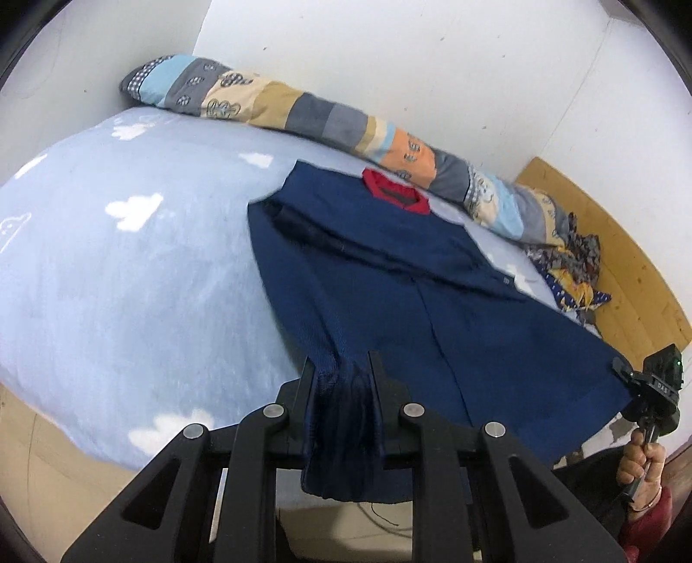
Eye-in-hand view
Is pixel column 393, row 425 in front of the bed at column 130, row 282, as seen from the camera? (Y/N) Y
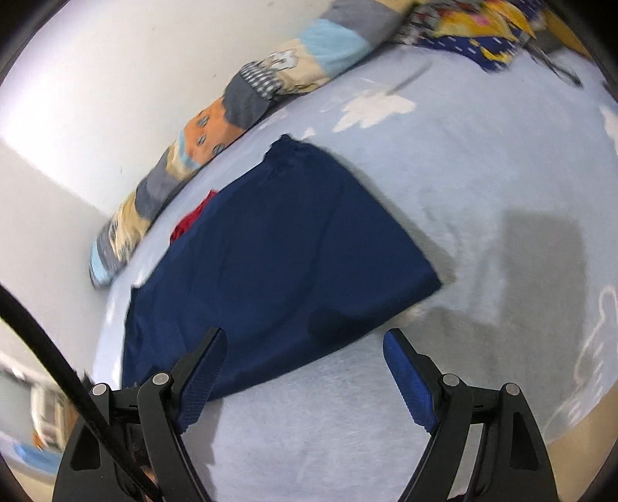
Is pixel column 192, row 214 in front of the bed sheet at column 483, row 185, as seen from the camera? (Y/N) N
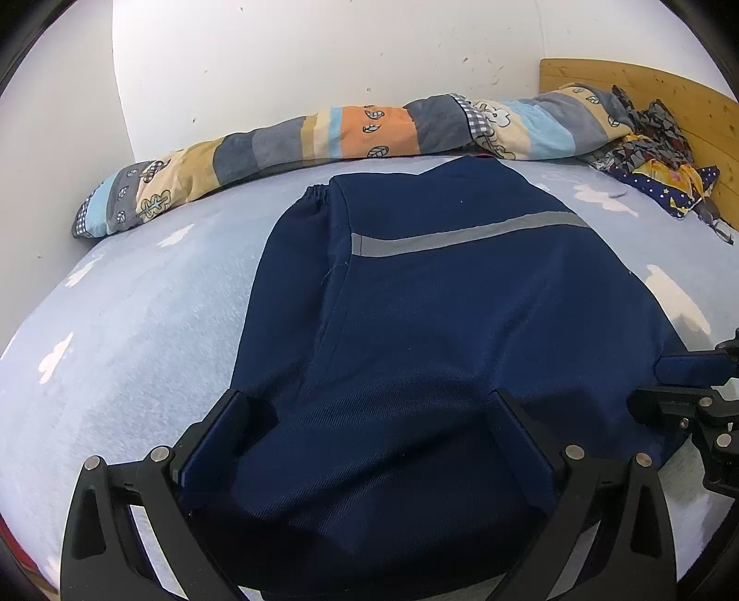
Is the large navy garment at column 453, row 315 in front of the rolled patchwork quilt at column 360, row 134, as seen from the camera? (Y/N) Y
